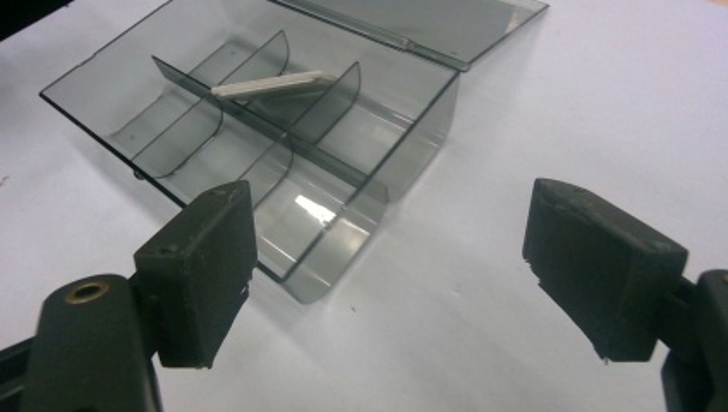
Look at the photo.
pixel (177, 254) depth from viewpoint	2.6 in
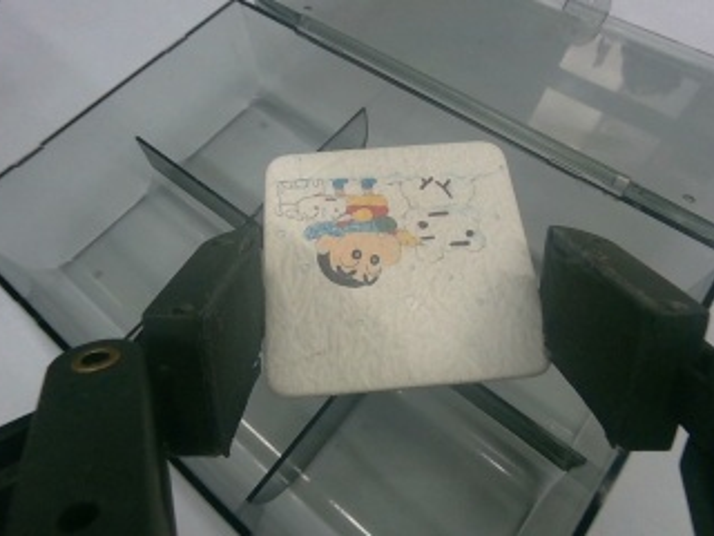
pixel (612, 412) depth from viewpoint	3.0 in
